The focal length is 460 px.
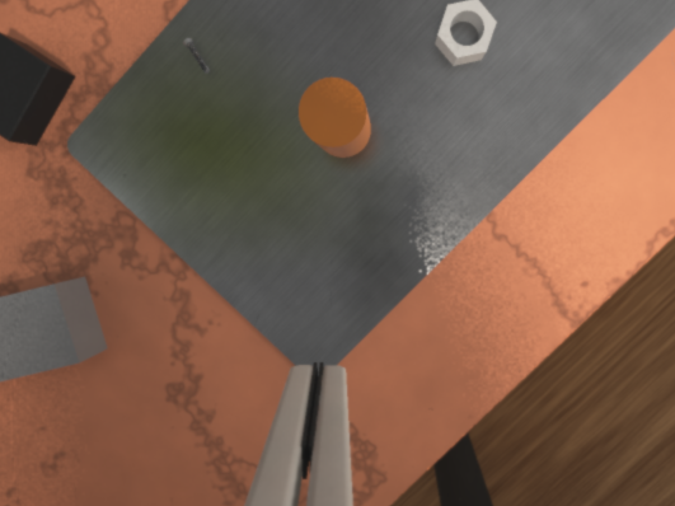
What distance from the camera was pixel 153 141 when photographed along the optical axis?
0.324 metres

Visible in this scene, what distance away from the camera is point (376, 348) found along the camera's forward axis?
12.71 inches

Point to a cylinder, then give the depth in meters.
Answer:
(334,117), 0.253 meters

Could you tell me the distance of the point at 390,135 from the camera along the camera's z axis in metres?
0.304

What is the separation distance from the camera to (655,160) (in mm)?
287

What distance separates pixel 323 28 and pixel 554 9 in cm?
15.1

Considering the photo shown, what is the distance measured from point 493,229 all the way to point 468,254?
0.080ft

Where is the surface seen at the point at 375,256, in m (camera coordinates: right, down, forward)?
(0.027, 0.002, 0.314)

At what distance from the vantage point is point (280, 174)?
316 millimetres

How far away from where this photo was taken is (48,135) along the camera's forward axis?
0.333 metres

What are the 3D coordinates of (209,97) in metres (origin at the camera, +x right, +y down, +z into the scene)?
(-0.085, -0.104, 0.316)

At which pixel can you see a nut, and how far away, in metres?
[472,17], 0.282 metres

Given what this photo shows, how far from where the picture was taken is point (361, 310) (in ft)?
1.048

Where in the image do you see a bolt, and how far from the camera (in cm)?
[196,54], 30.9 cm

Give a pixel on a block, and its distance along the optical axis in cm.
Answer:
(10,337), 31.9 cm

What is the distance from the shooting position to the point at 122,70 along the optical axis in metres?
0.323
